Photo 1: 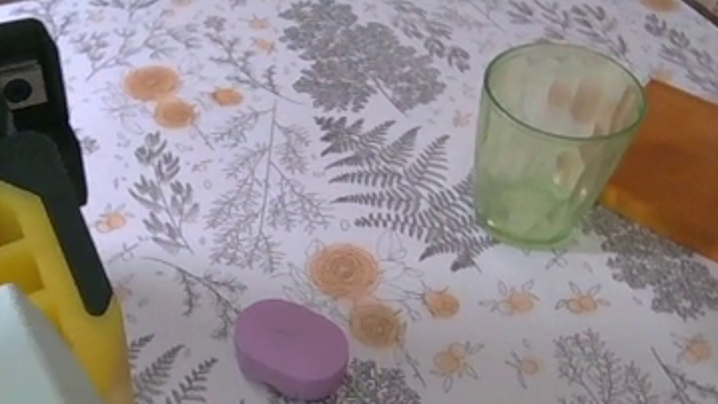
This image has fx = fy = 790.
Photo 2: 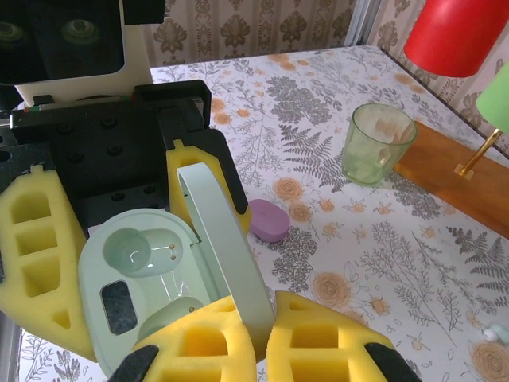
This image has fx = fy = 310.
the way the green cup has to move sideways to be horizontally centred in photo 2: left.
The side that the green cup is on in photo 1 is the right.
